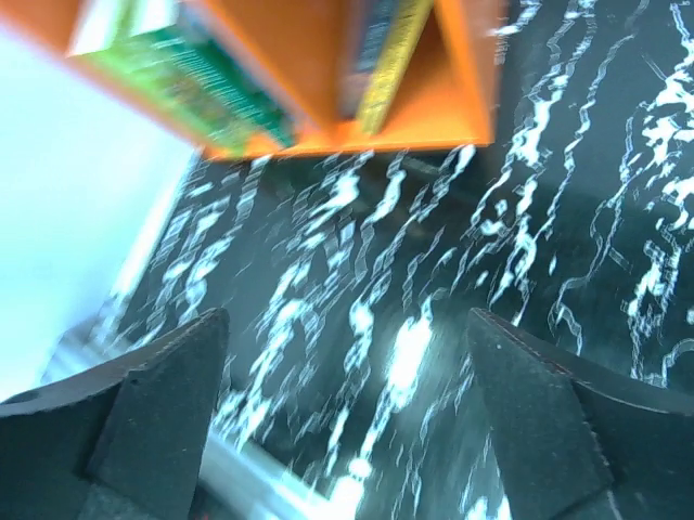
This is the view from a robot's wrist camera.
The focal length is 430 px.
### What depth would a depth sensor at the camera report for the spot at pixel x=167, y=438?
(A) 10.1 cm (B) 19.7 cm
(A)

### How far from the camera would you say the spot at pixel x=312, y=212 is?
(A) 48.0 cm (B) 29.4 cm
(A)

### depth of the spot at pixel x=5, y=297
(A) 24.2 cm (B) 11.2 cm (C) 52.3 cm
(C)

